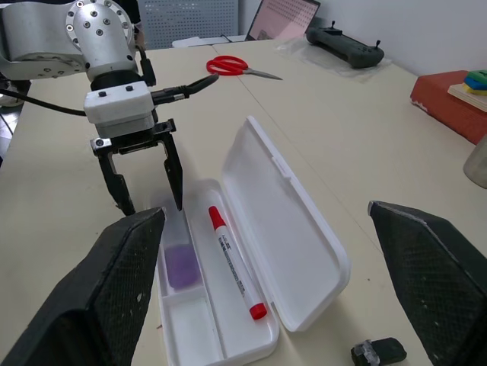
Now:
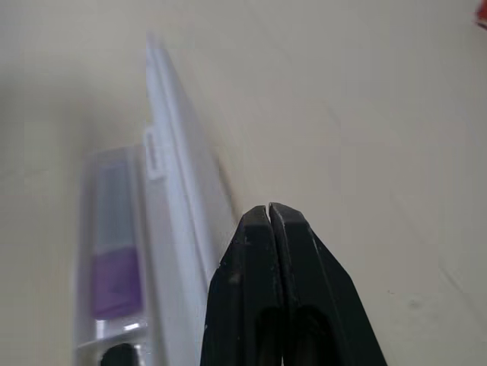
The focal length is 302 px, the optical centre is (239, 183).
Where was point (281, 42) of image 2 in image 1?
[268, 108]
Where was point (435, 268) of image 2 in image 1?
[379, 249]
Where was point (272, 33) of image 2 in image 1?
[261, 102]
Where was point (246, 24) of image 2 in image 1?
[241, 94]
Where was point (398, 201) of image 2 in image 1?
[354, 211]
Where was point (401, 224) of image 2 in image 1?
[356, 224]
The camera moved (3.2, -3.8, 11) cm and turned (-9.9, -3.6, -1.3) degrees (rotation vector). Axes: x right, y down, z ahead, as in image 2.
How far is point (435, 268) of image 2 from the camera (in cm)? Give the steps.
Same point in image 1: (379, 249)
Lens distortion: small
Corrected for the turn = (379, 249) rotated by (9.9, 3.6, 1.3) degrees = (398, 200)
Parallax in y = 200 − 268 = -68 px
Pixels from centre = 200 − 183 = 17 px
Depth = (focal length × move down − pixels from centre × move ahead) ÷ parallax = (302 × (-3.8) − 17 × 11) ÷ (-68) = (-1147.6 − 187) ÷ (-68) = -1334.6 ÷ (-68) = 19.6 cm
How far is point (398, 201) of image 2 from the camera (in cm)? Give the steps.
Same point in image 1: (354, 211)
Lens distortion: small
Corrected for the turn = (354, 211) rotated by (9.9, 3.6, 1.3) degrees = (376, 162)
Parallax in y = 162 − 201 = -39 px
Pixels from centre = 162 − 183 = -21 px
Depth = (focal length × move down − pixels from centre × move ahead) ÷ parallax = (302 × (-3.8) − (-21) × 11) ÷ (-39) = (-1147.6 − (-231)) ÷ (-39) = -916.6 ÷ (-39) = 23.5 cm
